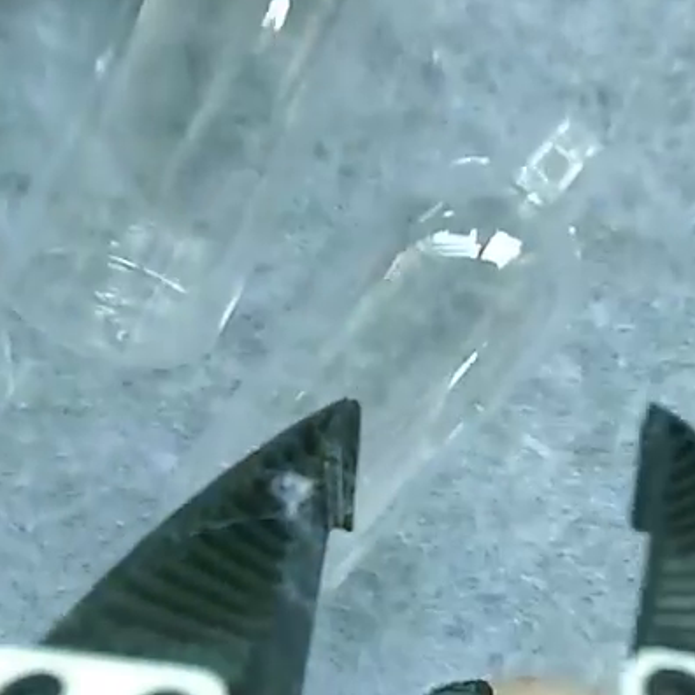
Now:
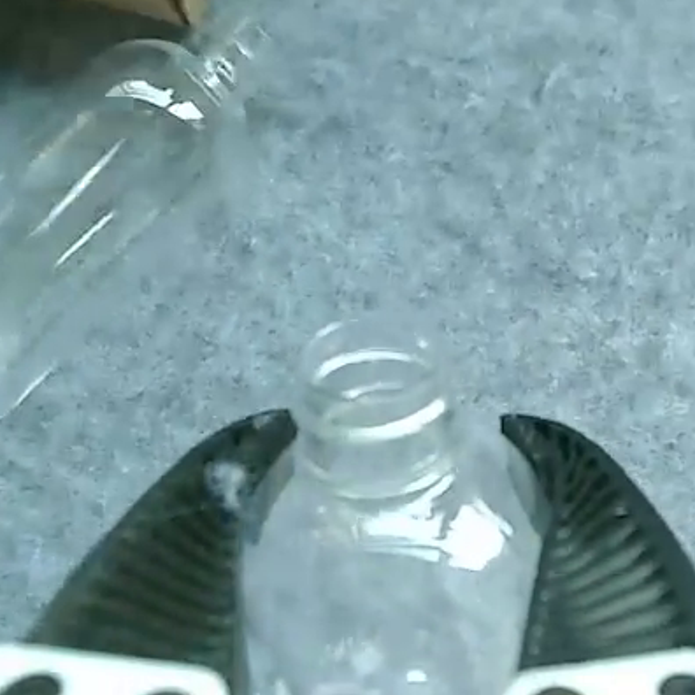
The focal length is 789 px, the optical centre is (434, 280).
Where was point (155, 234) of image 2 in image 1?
[311, 80]
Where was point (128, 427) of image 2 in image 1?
[352, 319]
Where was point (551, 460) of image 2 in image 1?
on the gripper
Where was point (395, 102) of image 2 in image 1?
out of view
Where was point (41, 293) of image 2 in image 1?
[206, 190]
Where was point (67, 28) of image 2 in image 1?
out of view
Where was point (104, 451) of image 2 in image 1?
[333, 352]
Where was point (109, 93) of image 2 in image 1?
out of view
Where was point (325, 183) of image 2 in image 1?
out of view
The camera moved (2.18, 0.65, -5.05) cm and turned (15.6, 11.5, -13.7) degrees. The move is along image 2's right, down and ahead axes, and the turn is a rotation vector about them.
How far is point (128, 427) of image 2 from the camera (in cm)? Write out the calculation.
Same point in image 1: (352, 319)
Lens distortion: small
Without the rotation = (352, 319) rotated by (-15.6, -11.5, 13.7) degrees = (143, 505)
Shift in y = 505 - 427 = 78 px
Pixels from centre = 505 - 280 = 225 px
Depth = (focal length * move down - pixels from centre * move ahead) / shift = (789 * 0.65 - 225 * (-5.05)) / 78 = (512.85 - (-1136.25)) / 78 = 1649.1 / 78 = 21.1 cm
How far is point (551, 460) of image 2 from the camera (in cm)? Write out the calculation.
Same point in image 1: it moves with the camera, so can't triangulate
Depth ≈ 10.6 cm
